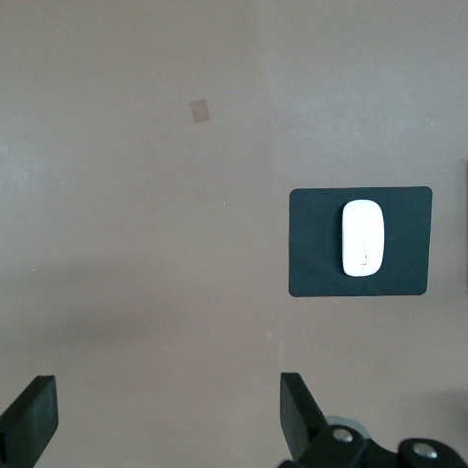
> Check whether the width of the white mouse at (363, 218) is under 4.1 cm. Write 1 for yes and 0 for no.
0
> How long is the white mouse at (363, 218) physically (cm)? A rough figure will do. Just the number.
11
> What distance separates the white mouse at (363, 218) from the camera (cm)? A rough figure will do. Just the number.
54
